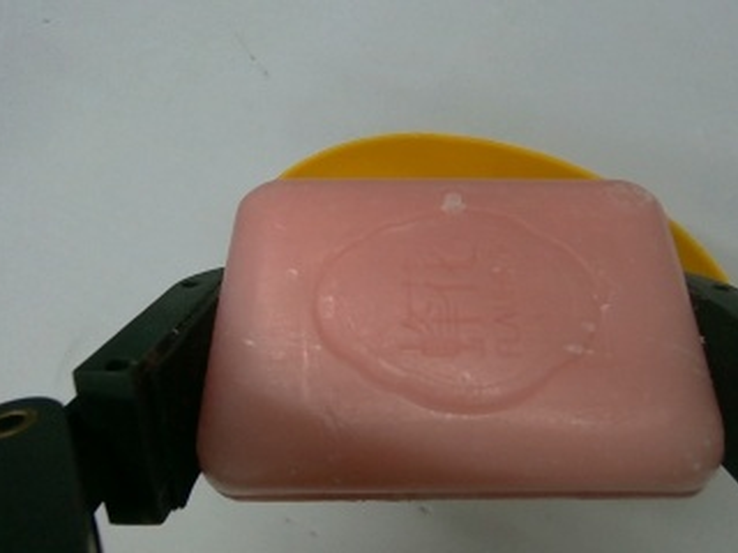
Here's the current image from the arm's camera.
<question>Need depth of the spot at 660,379 from the camera.</question>
<answer>6.9 cm.</answer>
<question>Which is nearer to us in this shot, the spot at 533,38 or the orange dish at 437,157?</question>
<answer>The orange dish at 437,157.</answer>
<question>Between the spot at 639,293 and the spot at 430,173, which is nearer the lens?</question>
<answer>The spot at 639,293.</answer>
<question>Looking at this photo, what's the depth of the spot at 160,450?</question>
<answer>7.2 cm.</answer>
<question>Distance from camera to the spot at 21,337: does it exceed 10 cm?</question>
<answer>Yes.</answer>
<question>Find the real distance, not the image one, between the orange dish at 437,157 and the spot at 639,293.</question>
<answer>7.5 cm.</answer>
